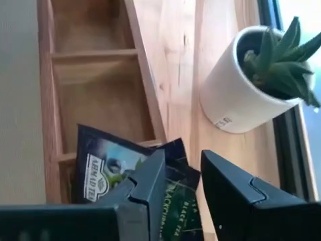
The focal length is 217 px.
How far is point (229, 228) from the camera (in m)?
0.072
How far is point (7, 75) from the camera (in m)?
0.191
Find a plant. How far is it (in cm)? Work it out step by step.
Position in the image: (252, 73)
Endpoints: (279, 99), (288, 27)
Apparent size = √((288 - 279)² + (99 - 27)²) = 73 px
Real size ≈ 5.5 cm
Distance from the camera = focal length × real size / apparent size = 217 × 5.5 / 73 = 16.3 cm
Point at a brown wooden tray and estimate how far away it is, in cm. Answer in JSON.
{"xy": [92, 73], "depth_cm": 19.1}
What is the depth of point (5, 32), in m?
0.206
